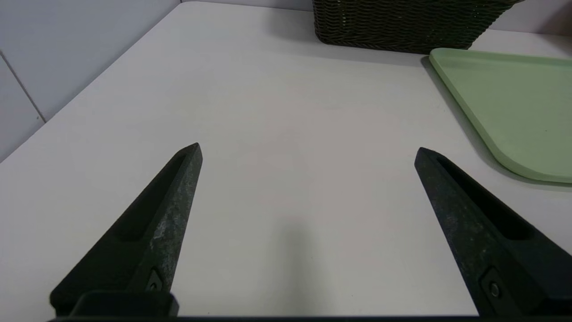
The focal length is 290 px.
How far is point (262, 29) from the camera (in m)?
0.47
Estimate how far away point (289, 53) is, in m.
0.41
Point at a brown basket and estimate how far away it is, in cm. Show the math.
Position in the image: (412, 26)
Endpoints: (315, 26), (488, 26)
Apparent span = 488 − 315 = 173 px
Physical span ≈ 24.0 cm
Distance from the camera = focal length × physical span ÷ apparent span = 290 × 24.0 ÷ 173 = 40.2 cm
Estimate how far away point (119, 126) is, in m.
0.27
